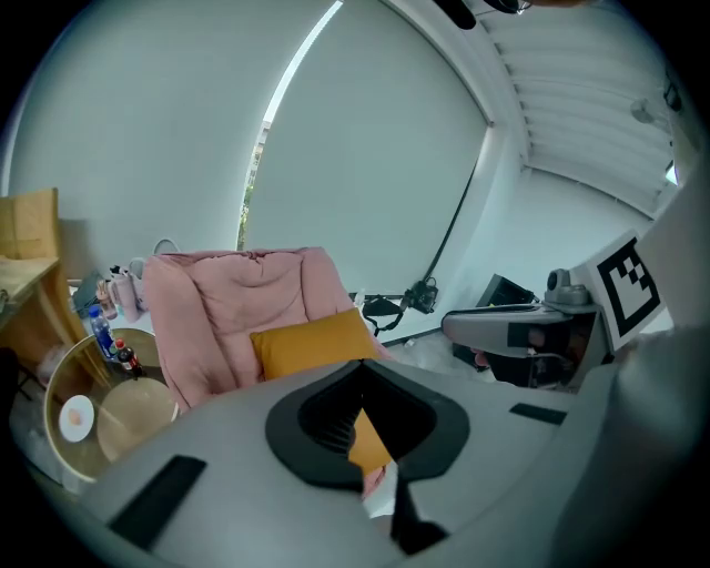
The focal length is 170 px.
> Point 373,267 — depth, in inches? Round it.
48 in
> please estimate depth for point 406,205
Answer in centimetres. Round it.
110 cm
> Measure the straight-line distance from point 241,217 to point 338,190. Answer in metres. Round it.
0.51 m
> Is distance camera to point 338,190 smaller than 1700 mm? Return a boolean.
True
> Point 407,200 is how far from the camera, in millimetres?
1076 mm
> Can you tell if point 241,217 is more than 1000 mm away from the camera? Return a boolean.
False
